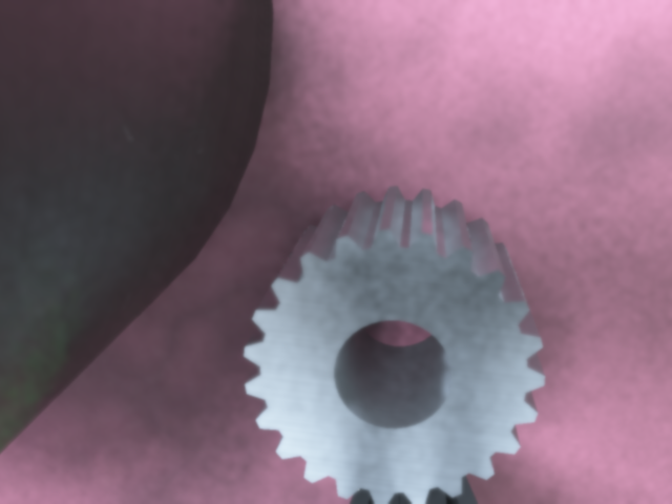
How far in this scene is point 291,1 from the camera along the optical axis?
0.088 metres

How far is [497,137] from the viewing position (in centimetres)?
9.0

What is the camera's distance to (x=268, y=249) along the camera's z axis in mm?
97

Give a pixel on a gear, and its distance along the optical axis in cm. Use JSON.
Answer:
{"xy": [381, 387], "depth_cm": 8.6}

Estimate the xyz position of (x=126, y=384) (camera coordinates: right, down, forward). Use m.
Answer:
(-0.027, 0.017, 0.104)

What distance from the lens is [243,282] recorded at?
0.098m

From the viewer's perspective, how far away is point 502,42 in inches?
3.43

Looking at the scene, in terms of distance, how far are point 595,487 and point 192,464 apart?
0.176ft

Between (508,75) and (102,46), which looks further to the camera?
(508,75)

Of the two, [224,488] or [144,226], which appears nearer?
[144,226]

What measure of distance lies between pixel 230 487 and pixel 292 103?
0.052 meters

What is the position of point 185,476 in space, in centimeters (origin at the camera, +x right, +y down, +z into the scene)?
(-2.0, 3.0, 10.7)

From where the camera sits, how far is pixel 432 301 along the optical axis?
0.242 feet

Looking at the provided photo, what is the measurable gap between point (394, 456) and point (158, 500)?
0.146ft

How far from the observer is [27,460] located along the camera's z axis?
10.9 centimetres

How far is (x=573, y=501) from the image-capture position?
102 millimetres
